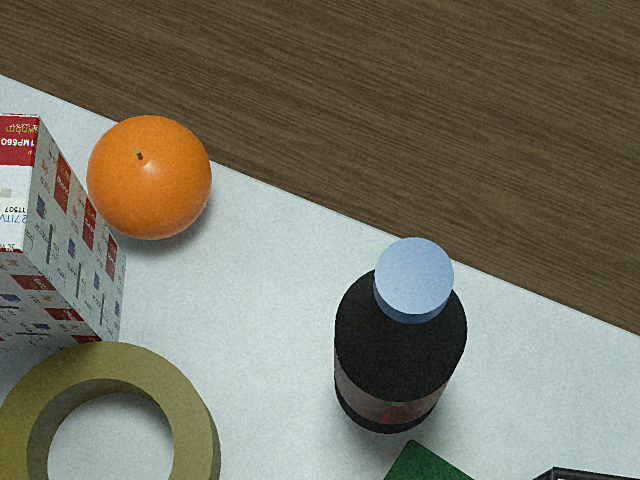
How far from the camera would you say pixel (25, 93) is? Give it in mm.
728 mm

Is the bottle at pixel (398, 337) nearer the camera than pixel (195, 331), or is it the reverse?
The bottle at pixel (398, 337)

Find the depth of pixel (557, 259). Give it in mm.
1643 mm

